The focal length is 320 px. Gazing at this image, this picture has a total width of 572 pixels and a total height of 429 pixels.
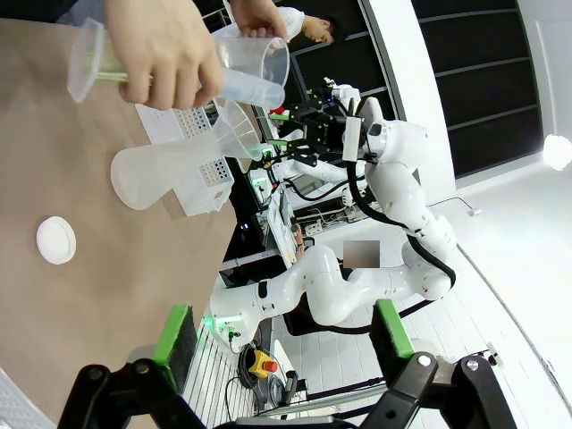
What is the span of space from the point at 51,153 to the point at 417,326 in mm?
3281

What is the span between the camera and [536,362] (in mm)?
1995

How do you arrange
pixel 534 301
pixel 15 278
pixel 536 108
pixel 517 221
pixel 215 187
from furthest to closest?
pixel 536 108, pixel 517 221, pixel 534 301, pixel 215 187, pixel 15 278

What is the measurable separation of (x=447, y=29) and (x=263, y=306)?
4.64 m

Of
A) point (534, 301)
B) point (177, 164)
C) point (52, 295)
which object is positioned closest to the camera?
point (52, 295)

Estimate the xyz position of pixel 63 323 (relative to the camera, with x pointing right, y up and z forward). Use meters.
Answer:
(-0.239, -0.111, 0.279)

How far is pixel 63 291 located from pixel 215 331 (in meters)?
0.63

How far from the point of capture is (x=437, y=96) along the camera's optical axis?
3.99 metres

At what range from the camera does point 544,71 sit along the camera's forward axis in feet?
11.52

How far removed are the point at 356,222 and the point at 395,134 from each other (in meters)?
4.52

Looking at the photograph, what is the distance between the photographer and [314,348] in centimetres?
321.4

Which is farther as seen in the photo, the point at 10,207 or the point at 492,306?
the point at 492,306

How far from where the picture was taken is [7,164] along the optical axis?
0.825 ft

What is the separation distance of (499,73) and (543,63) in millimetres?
919

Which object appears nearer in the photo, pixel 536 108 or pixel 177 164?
pixel 177 164

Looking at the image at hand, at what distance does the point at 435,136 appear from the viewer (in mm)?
4243

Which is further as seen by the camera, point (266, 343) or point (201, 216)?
point (266, 343)

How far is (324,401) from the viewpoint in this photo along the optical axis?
90.8 centimetres

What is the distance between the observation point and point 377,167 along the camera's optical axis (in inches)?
25.48

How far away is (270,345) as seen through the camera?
1186 millimetres

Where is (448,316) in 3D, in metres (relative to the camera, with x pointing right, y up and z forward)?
(1.650, -0.972, 2.872)

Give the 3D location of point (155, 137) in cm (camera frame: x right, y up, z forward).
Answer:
(-25.8, 16.7, 60.0)

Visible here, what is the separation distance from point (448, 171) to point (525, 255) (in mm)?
1881
